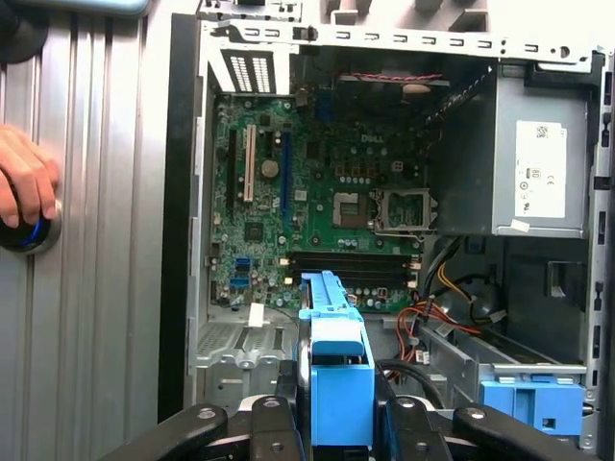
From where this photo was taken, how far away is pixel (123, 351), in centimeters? About 44.9 cm.
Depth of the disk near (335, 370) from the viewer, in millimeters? Roughly 121 mm.
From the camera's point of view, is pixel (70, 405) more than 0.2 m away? yes
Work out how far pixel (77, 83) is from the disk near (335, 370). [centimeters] Somewhere around 48.1 cm.
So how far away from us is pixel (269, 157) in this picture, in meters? Estimated at 0.435 m.
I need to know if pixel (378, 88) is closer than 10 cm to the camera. no
